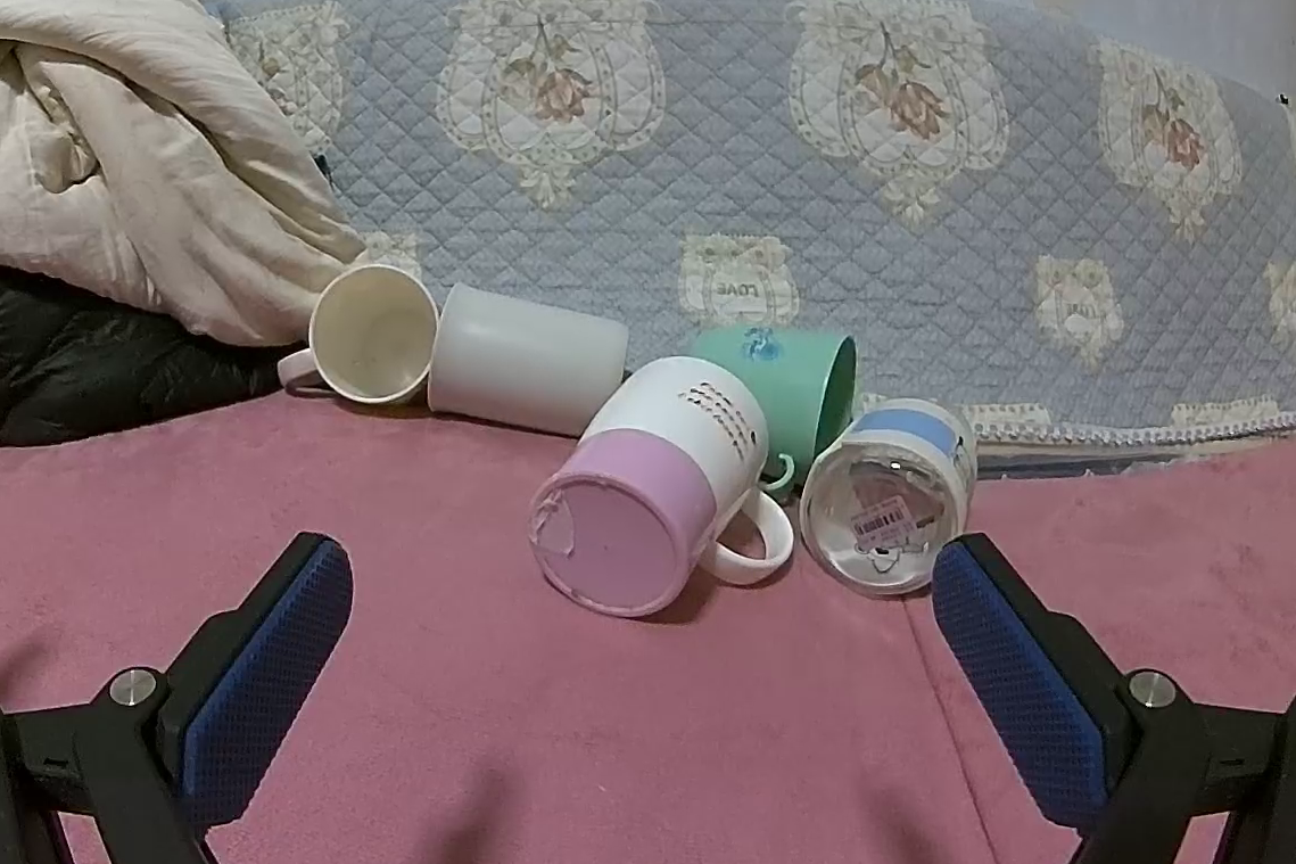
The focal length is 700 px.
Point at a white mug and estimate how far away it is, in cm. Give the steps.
Position in the image: (373, 336)
Edges: (361, 403), (384, 266)
Span in pixels = sqrt((384 - 361)^2 + (403 - 266)^2) = 139 px
Real span: about 8.3 cm
Depth = focal length * real span / span in pixels = 700 * 8.3 / 139 = 41.8 cm
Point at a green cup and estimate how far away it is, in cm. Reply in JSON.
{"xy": [787, 381], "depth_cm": 36.9}
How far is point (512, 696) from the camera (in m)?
0.201
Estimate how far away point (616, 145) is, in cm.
54.4
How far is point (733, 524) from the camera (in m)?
0.322
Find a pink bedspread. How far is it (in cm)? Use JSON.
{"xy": [646, 822], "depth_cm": 16.0}
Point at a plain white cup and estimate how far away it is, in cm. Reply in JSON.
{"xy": [530, 367], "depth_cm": 39.3}
